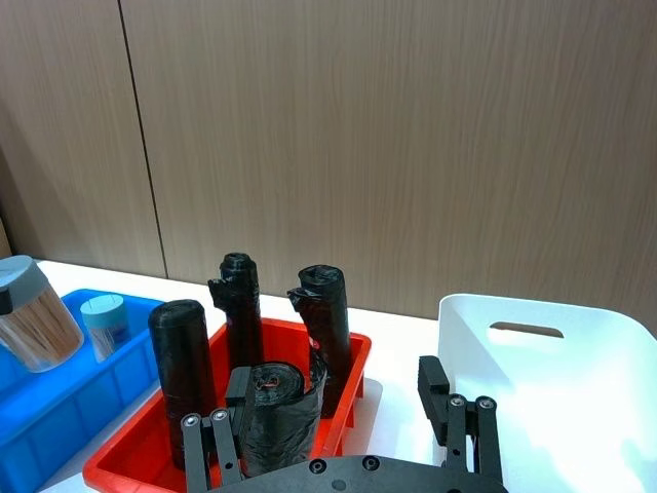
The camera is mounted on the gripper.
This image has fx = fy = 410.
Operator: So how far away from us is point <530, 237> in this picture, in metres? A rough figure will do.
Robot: The camera is 0.55 m from point <530, 237>.
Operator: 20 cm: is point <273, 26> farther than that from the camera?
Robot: yes
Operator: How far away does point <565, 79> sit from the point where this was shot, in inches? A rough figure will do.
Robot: Its depth is about 19 in.
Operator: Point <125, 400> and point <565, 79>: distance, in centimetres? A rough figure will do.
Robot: Around 63 cm, point to point.
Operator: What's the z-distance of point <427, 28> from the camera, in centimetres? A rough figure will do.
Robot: 49 cm or so.
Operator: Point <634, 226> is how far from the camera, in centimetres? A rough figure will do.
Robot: 51 cm from the camera.
